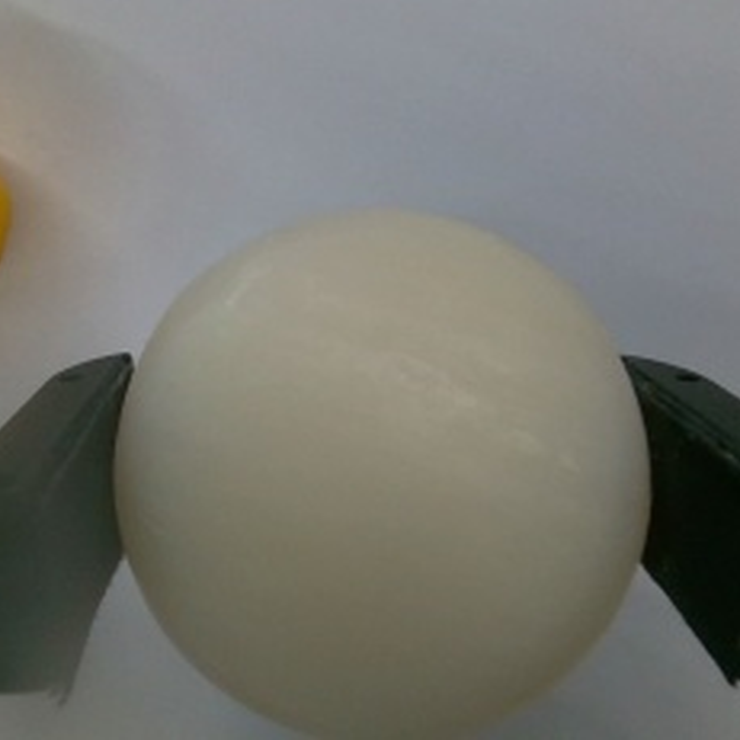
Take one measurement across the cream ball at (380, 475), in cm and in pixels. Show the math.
Physical size ≈ 5.9 cm
Edges: (116, 475), (648, 475)
Apparent size = 648 - 116 = 532 px
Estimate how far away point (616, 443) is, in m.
0.073
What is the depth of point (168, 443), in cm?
7.3
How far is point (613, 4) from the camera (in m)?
0.200
